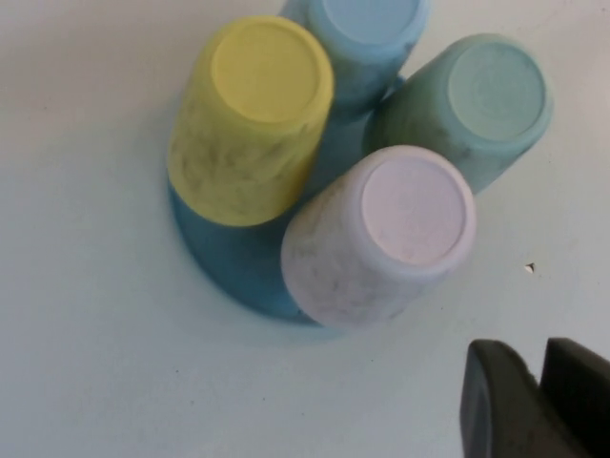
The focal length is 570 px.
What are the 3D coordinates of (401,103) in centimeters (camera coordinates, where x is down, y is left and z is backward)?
(-6.5, -4.8, -29.1)

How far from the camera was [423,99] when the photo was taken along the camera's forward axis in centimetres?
26.8

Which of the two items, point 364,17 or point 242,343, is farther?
point 242,343

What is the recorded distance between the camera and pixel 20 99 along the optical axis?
0.359m

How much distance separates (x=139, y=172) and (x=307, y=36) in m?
0.165

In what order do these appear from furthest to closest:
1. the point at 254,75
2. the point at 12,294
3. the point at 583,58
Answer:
the point at 583,58 → the point at 12,294 → the point at 254,75

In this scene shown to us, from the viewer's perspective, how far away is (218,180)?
25.9cm

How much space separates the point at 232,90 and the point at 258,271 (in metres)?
0.149

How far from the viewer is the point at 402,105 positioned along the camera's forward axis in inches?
11.38

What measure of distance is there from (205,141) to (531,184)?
25.5 centimetres

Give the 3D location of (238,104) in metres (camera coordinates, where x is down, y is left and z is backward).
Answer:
(-0.051, 0.027, -0.229)

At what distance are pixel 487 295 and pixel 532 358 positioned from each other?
0.049m

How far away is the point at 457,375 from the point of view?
1.189 feet

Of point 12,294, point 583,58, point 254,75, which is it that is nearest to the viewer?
point 254,75

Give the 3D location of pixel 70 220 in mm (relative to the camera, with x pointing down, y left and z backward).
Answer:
(-6, 142, -346)

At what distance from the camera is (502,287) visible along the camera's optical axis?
38.1 centimetres

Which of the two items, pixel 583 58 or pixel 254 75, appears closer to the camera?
pixel 254 75

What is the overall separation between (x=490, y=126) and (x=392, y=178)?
57 millimetres

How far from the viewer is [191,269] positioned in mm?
351

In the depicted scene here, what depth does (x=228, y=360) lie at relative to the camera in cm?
34.2

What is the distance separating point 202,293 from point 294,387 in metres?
0.080

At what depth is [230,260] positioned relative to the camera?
35.3cm
